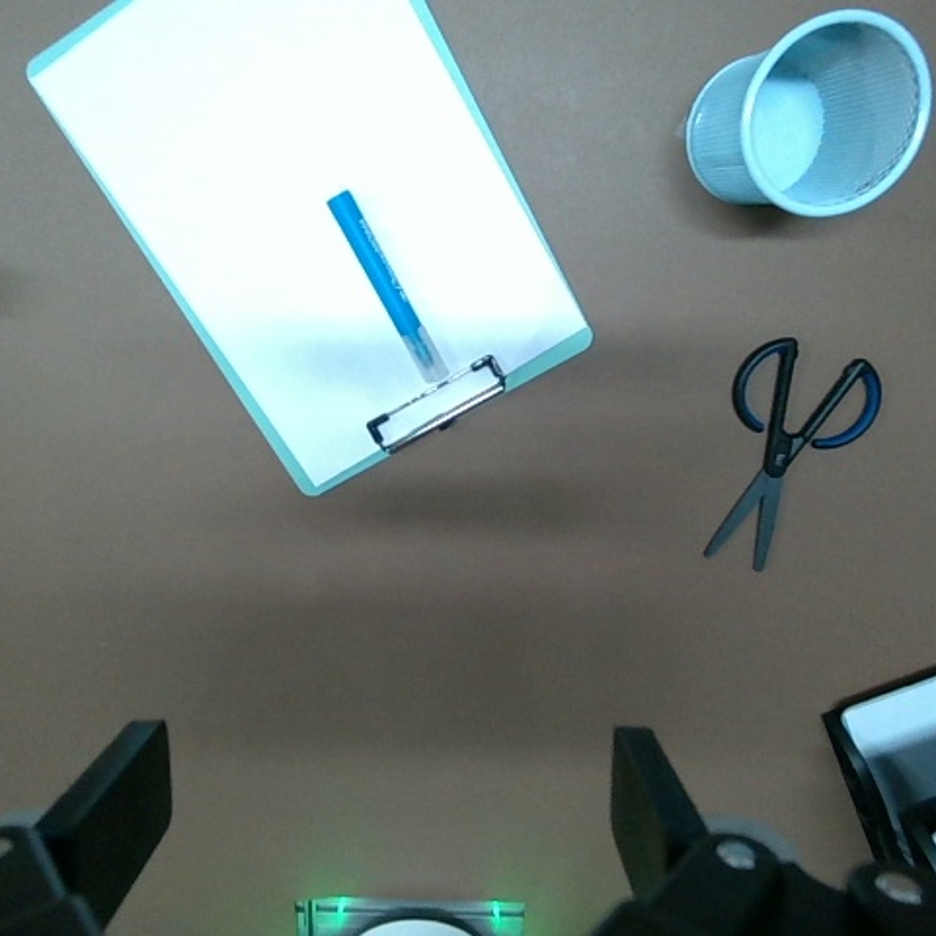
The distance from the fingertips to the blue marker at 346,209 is 36.2 cm.
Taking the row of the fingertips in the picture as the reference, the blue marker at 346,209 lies above it.
